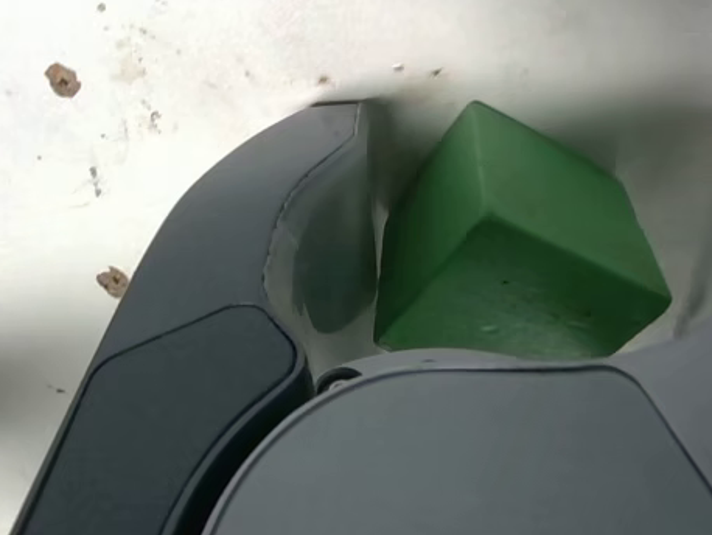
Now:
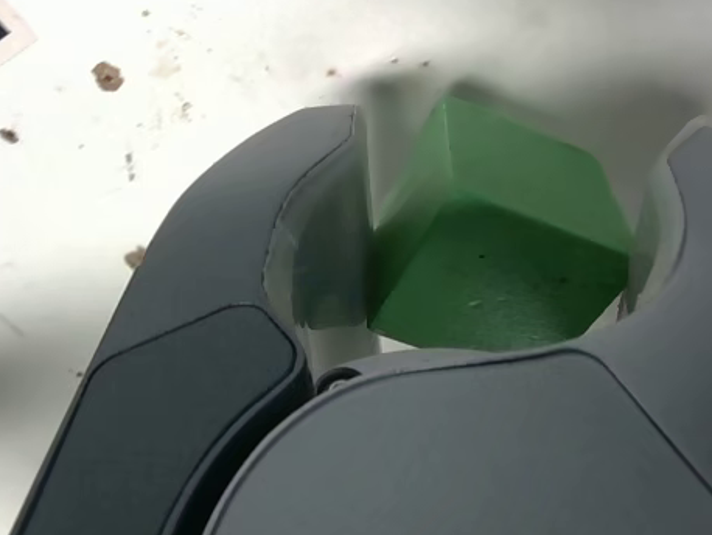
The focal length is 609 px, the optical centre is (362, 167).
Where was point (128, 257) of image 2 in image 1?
[100, 277]
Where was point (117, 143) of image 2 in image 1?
[79, 155]
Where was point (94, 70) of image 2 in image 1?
[47, 73]
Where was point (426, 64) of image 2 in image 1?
[437, 73]
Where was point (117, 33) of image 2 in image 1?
[70, 30]
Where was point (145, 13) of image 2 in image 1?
[100, 7]
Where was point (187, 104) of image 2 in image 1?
[155, 114]
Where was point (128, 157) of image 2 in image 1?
[93, 171]
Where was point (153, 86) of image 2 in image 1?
[115, 92]
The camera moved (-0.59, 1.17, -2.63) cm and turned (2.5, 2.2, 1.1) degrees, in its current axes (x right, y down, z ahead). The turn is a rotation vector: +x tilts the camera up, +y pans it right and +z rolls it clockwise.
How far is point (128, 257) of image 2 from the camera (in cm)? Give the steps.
Match in image 1: (100, 277)
Lens distortion: small
Without the rotation = (100, 277) rotated by (-2.5, -2.2, -1.1) degrees = (72, 312)
Disparity in x = 72 - 128 = -56 px
Pixels from centre = 72 - 362 = -290 px
Depth = (focal length × move right - pixels from centre × move ahead) / disparity = (609 × (-0.59) - (-290) × (-2.63)) / (-56) = (-359.31 - 762.7) / (-56) = -1122.01 / (-56) = 20.0 cm
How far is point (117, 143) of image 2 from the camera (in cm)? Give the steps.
Match in image 1: (79, 155)
Lens distortion: small
Without the rotation = (79, 155) rotated by (-2.5, -2.2, -1.1) degrees = (50, 187)
Disparity in x = 50 - 117 = -67 px
Pixels from centre = 50 - 362 = -312 px
Depth = (focal length × move right - pixels from centre × move ahead) / disparity = (609 × (-0.59) - (-312) × (-2.63)) / (-67) = (-359.31 - 820.56) / (-67) = -1179.87 / (-67) = 17.6 cm
